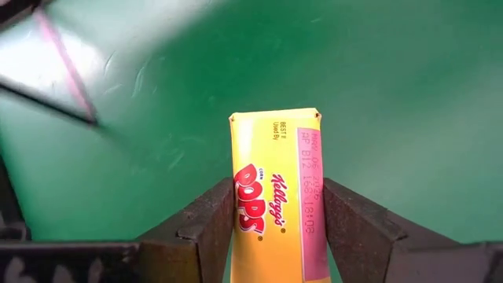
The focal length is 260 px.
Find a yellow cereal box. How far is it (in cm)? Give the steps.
Position in the image: (280, 238)
Edge pixels: (236, 196), (321, 195)
Size in pixels = √((321 - 236)² + (196 - 195)²) = 85 px
Physical size ≈ 3.2 cm
Distance from the camera = focal length · physical size / size in pixels = 260 · 3.2 / 85 = 9.8 cm
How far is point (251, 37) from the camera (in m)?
0.258
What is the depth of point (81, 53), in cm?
28.0
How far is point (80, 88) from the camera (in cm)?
26.9
